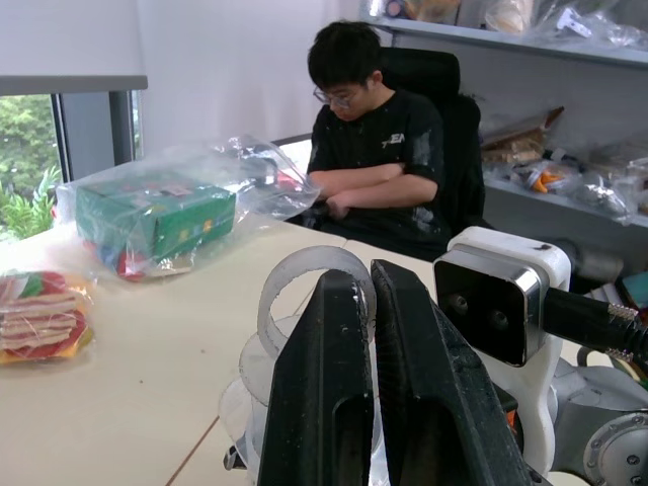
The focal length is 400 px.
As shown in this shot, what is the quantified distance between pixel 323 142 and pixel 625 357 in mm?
1123

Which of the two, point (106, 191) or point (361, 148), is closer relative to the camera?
point (106, 191)

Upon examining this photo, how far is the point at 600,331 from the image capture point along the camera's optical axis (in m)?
0.13

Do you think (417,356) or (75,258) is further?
(75,258)

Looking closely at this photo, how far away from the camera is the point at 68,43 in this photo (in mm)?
657

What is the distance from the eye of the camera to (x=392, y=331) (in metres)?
0.07

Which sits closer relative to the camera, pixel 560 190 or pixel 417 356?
pixel 417 356

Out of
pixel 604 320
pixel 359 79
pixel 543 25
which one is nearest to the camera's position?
pixel 604 320

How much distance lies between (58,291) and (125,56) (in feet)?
1.81

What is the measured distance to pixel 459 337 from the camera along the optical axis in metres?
0.07

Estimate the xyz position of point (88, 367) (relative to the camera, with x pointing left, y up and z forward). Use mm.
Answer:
(215, -112, 359)

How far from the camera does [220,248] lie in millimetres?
579

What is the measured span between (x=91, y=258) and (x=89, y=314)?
14.8 centimetres

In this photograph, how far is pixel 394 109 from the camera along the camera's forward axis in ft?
3.58

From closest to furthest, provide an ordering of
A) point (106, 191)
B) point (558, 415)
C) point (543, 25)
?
point (558, 415)
point (106, 191)
point (543, 25)

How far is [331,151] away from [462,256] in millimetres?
1064

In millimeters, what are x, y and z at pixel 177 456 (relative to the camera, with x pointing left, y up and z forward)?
(111, -160, 298)

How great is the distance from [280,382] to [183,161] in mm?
572

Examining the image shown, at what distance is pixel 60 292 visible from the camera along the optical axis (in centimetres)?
38.8

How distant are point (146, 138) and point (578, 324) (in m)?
0.88

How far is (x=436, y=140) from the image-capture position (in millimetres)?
1087

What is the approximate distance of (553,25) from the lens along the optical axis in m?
1.25

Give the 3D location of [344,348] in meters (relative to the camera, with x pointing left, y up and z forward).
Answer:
(-0.003, -0.017, 0.066)
